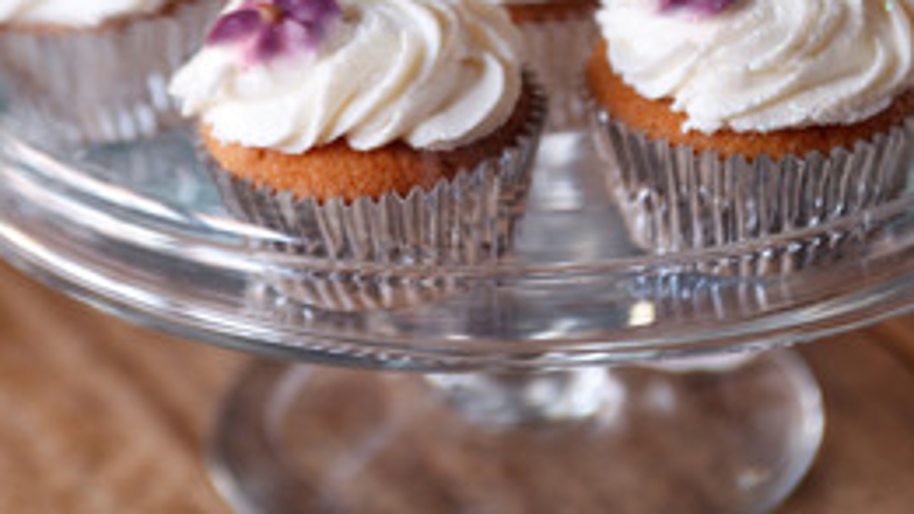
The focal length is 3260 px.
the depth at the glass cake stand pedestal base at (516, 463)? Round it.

72 centimeters.

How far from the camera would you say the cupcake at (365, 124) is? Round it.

It's about 64 centimeters away.

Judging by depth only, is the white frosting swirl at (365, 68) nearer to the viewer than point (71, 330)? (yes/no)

yes

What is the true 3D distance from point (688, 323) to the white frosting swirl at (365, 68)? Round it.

roughly 8 centimeters

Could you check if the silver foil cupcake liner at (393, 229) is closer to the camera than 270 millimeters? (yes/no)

no

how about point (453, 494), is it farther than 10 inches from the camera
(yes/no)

yes

